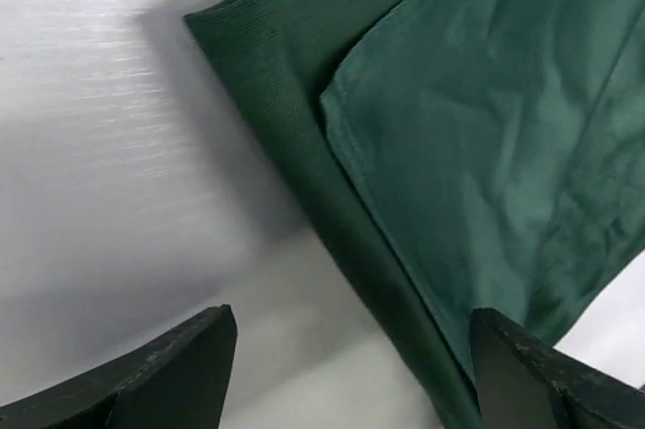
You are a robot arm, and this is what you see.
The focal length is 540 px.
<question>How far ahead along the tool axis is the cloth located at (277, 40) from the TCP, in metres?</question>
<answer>about 0.041 m</answer>
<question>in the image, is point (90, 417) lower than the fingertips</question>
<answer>yes</answer>
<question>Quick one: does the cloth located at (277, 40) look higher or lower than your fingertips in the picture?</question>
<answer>higher</answer>
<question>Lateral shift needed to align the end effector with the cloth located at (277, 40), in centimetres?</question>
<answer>left 1.7 cm</answer>
